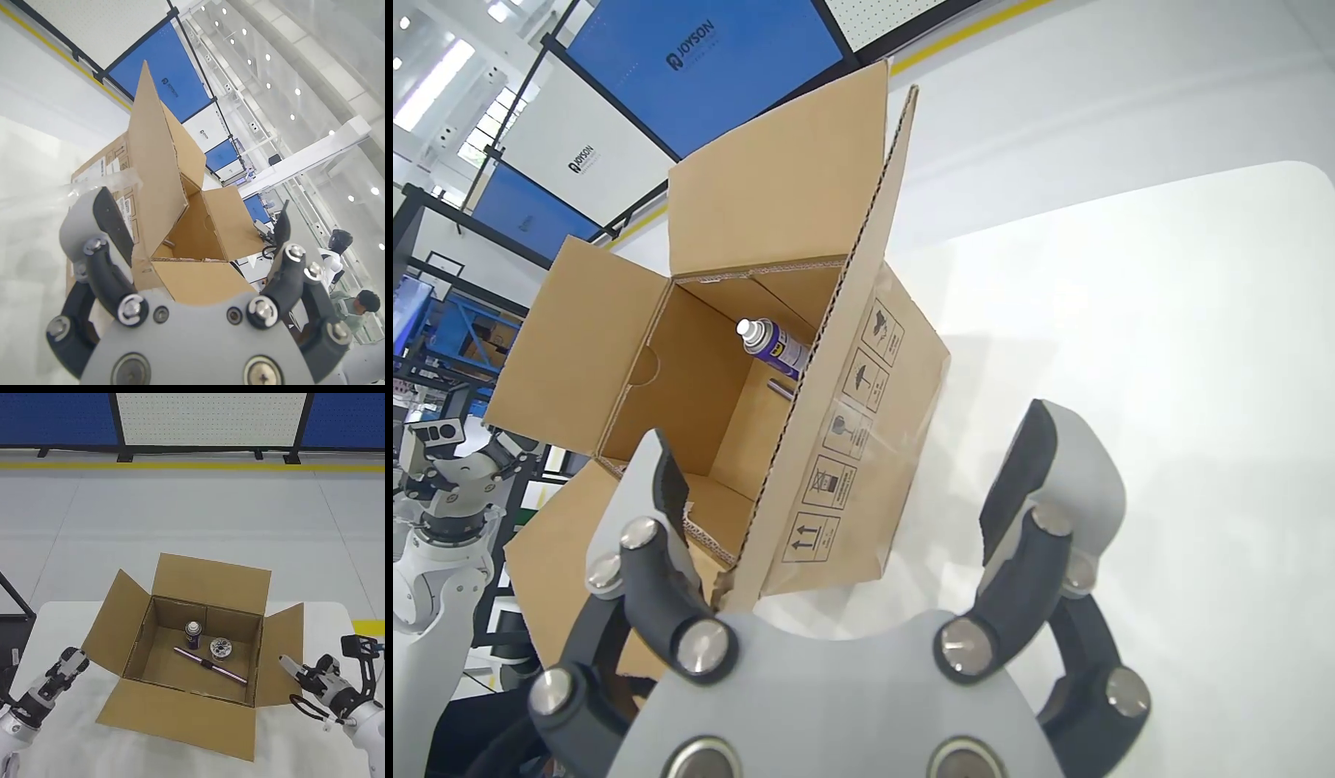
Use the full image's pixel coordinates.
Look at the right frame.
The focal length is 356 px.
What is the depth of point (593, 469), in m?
0.371
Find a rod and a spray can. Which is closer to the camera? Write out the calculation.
Rod: at (780, 386), depth ≈ 46.7 cm
Spray can: at (770, 343), depth ≈ 38.8 cm
Compare the depths: 38.8 < 46.7
Closer: spray can
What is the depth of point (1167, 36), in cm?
102.0
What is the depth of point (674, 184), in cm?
37.5
